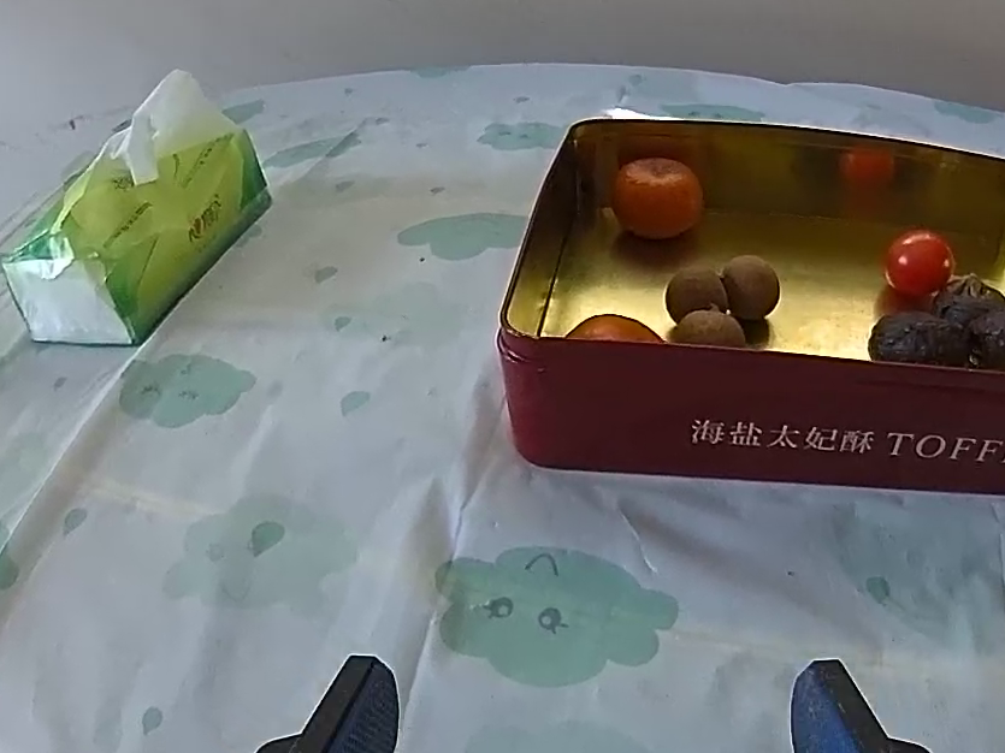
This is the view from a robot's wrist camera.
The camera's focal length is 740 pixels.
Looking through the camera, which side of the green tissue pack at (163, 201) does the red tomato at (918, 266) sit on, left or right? right
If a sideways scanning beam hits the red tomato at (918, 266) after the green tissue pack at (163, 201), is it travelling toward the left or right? right
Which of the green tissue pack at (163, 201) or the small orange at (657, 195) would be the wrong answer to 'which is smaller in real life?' the green tissue pack
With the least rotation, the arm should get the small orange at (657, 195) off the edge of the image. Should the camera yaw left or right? left
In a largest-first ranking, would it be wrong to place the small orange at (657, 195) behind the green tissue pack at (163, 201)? no
